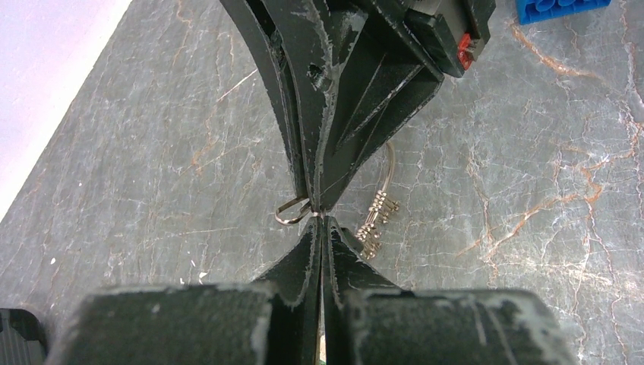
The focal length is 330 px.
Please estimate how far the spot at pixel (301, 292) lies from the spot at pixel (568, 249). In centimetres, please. 22.3 centimetres.
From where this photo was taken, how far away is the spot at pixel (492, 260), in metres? 0.231 metres.
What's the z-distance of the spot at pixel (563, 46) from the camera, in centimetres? 26.8 centimetres.
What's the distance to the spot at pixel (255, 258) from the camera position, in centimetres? 29.7 centimetres.
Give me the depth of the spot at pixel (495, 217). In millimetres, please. 241 millimetres.
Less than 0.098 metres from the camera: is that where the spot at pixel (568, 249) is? No.
